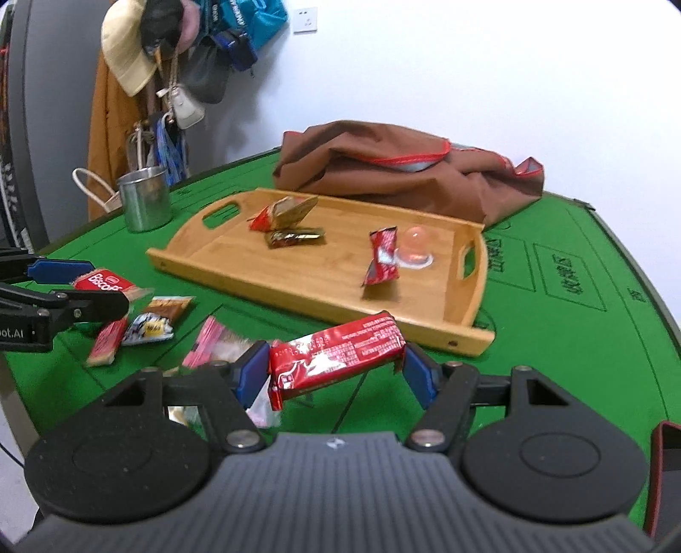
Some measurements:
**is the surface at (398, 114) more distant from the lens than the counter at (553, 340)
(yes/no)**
yes

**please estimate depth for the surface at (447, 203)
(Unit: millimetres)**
430

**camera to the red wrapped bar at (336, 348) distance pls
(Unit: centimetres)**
13.9

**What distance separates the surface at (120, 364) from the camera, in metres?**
0.220

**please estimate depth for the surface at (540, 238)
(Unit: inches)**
18.2

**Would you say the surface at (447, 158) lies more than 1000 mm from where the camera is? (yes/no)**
no

